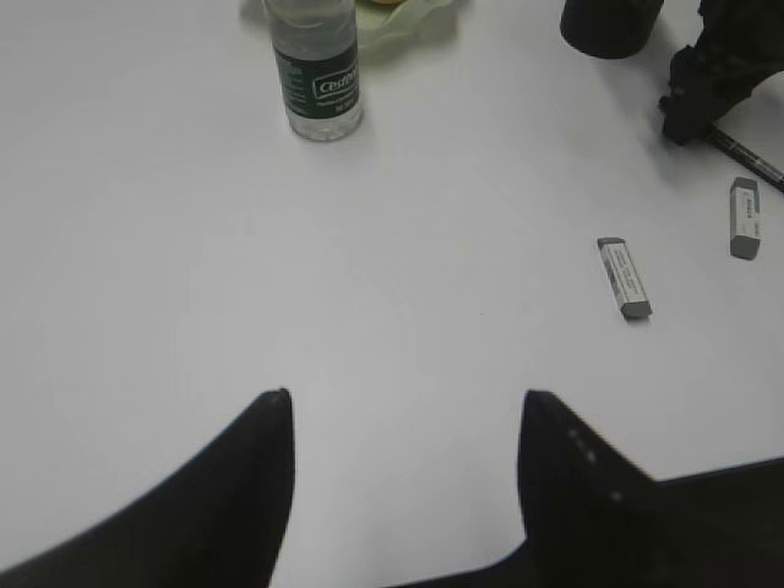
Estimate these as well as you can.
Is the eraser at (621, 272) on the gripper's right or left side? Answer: right
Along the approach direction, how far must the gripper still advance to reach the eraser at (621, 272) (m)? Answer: 0.270 metres
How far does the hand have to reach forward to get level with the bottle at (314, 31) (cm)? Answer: 31.8 centimetres
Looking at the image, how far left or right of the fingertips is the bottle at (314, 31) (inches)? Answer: 2.2 inches to the left
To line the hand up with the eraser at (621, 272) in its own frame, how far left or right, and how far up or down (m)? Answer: 0.145 metres to the right, 0.066 metres down
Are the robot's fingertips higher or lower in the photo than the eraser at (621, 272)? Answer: lower
